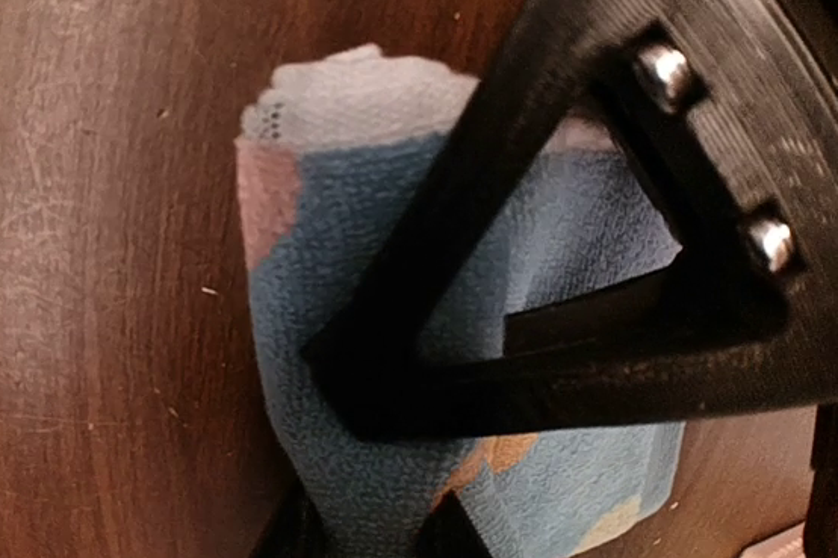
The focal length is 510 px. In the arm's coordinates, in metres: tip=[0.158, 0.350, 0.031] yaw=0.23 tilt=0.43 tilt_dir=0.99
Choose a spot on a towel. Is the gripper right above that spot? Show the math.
Towel: pixel (328, 183)
Spot straight below the gripper: (369, 486)
Error right in the image ≈ -0.008 m
Error up in the image ≈ 0.061 m
Image right, in the arm's axes = (cos(yaw), sin(yaw)) = (cos(0.23), sin(0.23)) = (0.974, 0.228)
Image up, in the arm's axes = (-sin(yaw), cos(yaw)) = (-0.228, 0.974)
Move = error right * image right + error up * image up = -0.008 * (0.974, 0.228) + 0.061 * (-0.228, 0.974) = (-0.022, 0.058) m
Goal = tip + move = (0.158, 0.350) + (-0.022, 0.058) = (0.136, 0.408) m
Length of the move = sqrt((-0.022)^2 + 0.058^2) = 0.062 m
Lined up (within 0.02 m)? 0.062 >= 0.02, so no
